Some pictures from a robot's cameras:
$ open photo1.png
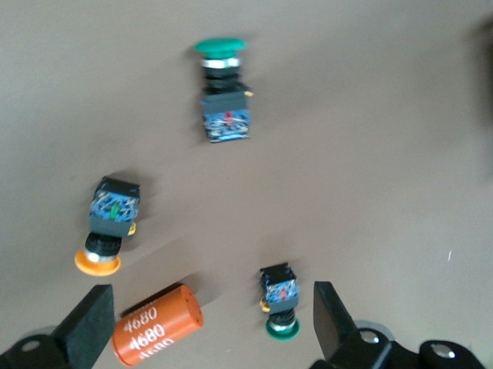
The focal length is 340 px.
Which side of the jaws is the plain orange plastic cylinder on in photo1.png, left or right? Left.
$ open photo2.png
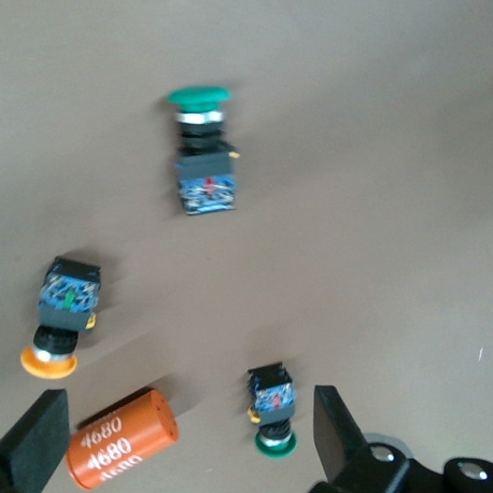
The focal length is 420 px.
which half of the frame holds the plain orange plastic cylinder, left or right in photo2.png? Left.
